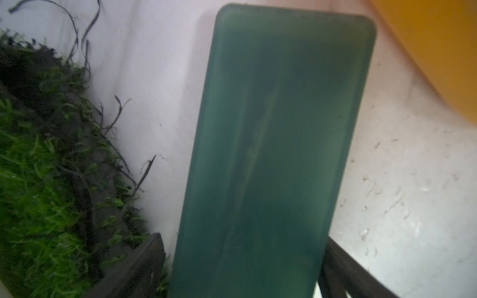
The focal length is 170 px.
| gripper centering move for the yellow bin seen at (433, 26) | Right by 8.8 centimeters, up by 9.9 centimeters. |
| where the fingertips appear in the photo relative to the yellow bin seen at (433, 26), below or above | Below. |
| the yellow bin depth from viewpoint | 7.5 centimeters. |
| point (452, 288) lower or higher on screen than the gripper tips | Lower. |
